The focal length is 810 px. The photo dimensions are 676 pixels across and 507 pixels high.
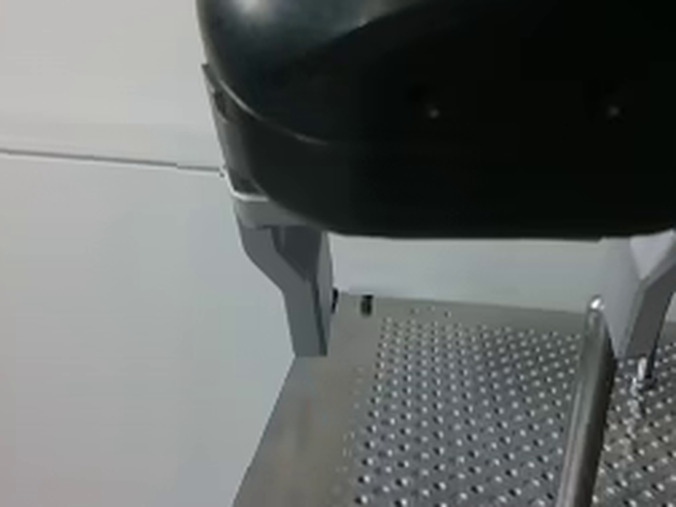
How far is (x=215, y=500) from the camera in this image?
134.2 centimetres

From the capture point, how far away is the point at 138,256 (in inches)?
48.71

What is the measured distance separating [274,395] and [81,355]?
0.302 m

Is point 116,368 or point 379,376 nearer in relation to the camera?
point 379,376

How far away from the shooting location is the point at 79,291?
4.145 ft

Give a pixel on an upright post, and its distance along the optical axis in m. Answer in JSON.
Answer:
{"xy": [586, 435], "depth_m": 0.238}

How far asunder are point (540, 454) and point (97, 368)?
3.182 ft

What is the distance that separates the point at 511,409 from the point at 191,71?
817mm

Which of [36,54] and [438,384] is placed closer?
[438,384]

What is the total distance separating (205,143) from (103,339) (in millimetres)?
345

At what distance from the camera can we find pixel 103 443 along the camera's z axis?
133.5 cm

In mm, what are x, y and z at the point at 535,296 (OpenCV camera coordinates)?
(290, 63, 1180)

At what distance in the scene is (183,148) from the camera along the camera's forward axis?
3.940 feet

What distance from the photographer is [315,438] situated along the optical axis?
1.537 ft

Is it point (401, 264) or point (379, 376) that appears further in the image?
point (401, 264)

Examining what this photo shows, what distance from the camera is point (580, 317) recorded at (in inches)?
27.82

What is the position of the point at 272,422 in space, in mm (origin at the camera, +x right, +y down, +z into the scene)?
(-39, 101, 486)

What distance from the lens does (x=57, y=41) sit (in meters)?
1.213
